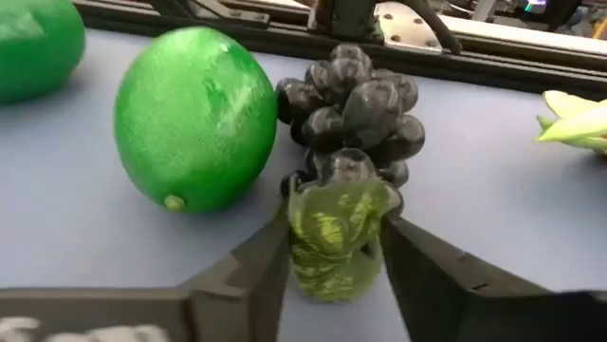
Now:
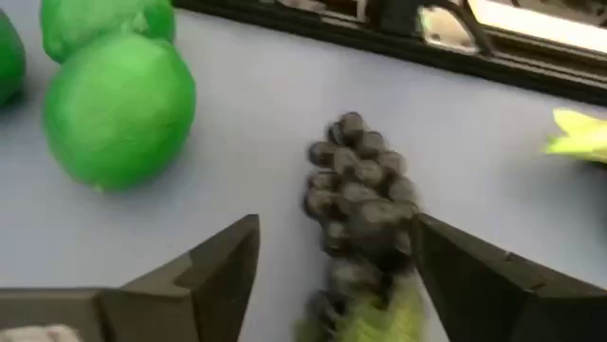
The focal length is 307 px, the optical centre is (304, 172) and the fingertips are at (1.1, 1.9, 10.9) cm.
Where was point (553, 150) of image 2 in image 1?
[546, 135]
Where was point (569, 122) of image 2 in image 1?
[562, 104]
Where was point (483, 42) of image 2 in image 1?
[449, 40]
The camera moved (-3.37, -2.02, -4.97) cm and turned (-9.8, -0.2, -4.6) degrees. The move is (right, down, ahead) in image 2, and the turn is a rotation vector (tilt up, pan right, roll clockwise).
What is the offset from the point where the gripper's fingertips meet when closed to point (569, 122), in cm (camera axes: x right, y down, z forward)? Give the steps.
Match in image 1: (562, 104)
Lens distortion: small
With the camera's turn undone = (562, 104) rotated by (9.8, 0.2, 4.6) degrees = (584, 69)
Disparity in y = 69 - 122 = -53 px
Pixels from centre = 69 - 172 = -103 px
Depth = (focal length * move down - pixels from centre * move ahead) / disparity = (307 * (-2.02) - (-103) * (-4.97)) / (-53) = (-620.14 - 511.91) / (-53) = -1132.05 / (-53) = 21.4 cm
Right of the camera ≈ 18.7 cm
Down from the camera ≈ -3.5 cm
Offset = (right, down, depth) - fingertips = (18.7, -3.5, 21.4) - (1.1, 1.9, 10.9) = (17.6, -5.4, 10.5) cm
Would closing now pinch that exact spot? no
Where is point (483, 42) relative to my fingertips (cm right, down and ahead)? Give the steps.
Match in image 1: (449, 40)
Lens distortion: small
With the camera's turn undone = (449, 40) rotated by (9.8, 0.2, 4.6) degrees = (477, -14)
Disparity in y = -14 - 42 = -56 px
Pixels from centre = -14 - 172 = -186 px
Depth = (focal length * move down - pixels from centre * move ahead) / disparity = (307 * (-2.02) - (-186) * (-4.97)) / (-56) = (-620.14 - 924.42) / (-56) = -1544.56 / (-56) = 27.6 cm
Right of the camera ≈ 16.2 cm
Down from the camera ≈ -11.8 cm
Offset = (right, down, depth) - fingertips = (16.2, -11.8, 27.6) - (1.1, 1.9, 10.9) = (15.1, -13.7, 16.7) cm
Would closing now pinch that exact spot? no
